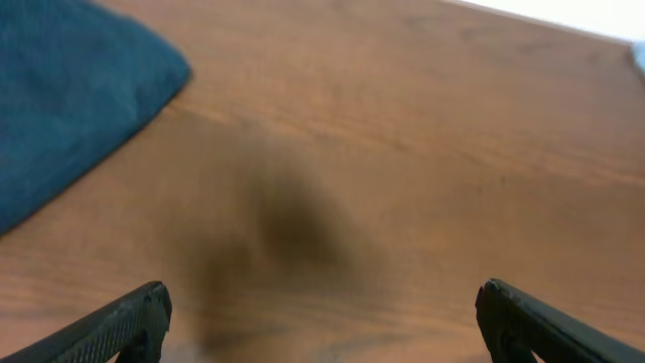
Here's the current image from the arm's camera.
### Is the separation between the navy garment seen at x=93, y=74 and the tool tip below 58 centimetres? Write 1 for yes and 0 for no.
1

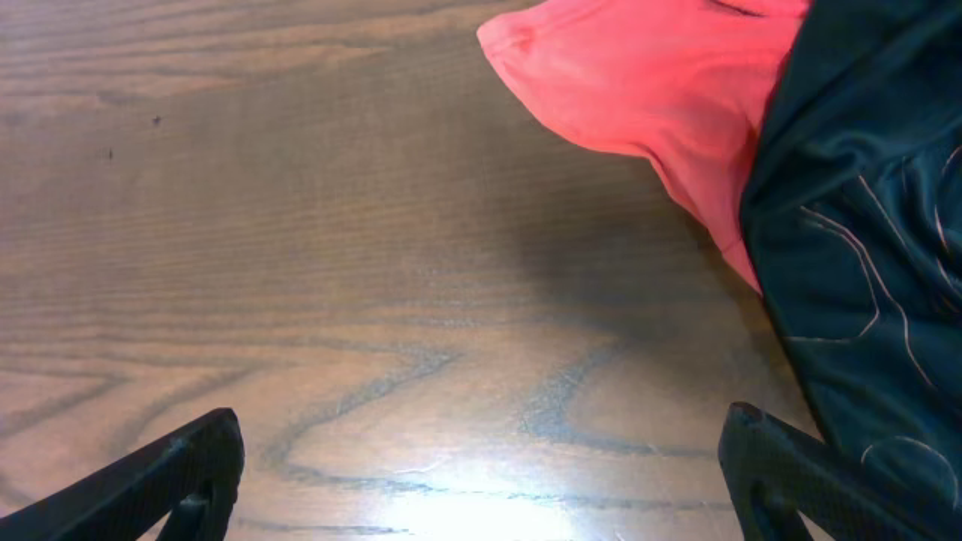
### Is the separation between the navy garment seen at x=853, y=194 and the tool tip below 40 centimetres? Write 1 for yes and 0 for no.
1

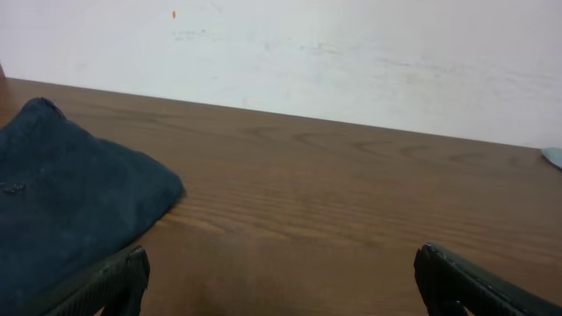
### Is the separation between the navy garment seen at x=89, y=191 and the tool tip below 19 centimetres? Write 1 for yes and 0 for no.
0

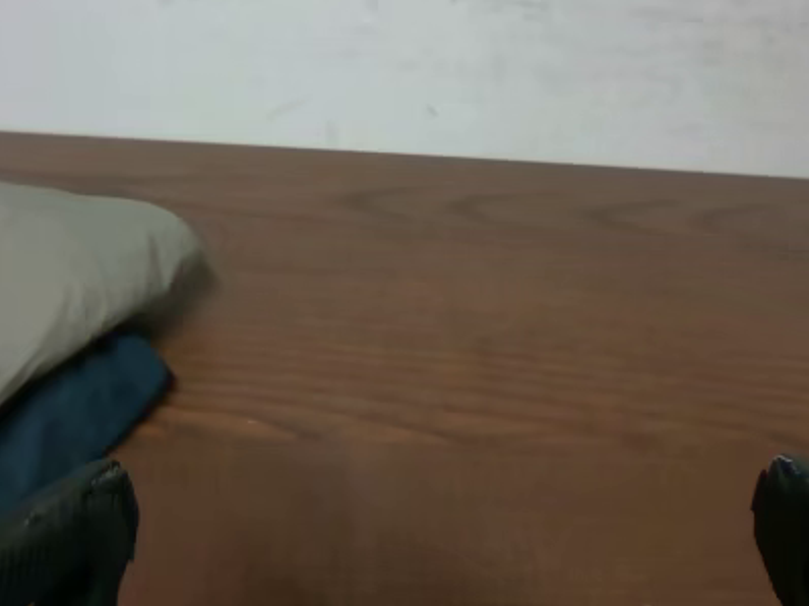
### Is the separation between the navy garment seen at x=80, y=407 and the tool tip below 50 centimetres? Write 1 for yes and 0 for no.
1

